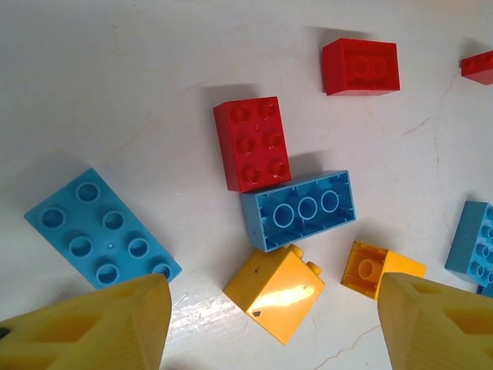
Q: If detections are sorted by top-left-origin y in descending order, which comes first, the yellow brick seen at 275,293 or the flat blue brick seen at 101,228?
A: the yellow brick
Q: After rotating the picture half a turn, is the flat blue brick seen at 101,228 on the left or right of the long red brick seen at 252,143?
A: right
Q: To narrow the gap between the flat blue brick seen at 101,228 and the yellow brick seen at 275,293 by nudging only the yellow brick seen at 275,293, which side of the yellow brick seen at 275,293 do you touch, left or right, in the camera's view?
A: right
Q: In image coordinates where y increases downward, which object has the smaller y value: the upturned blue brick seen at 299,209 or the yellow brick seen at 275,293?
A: the upturned blue brick
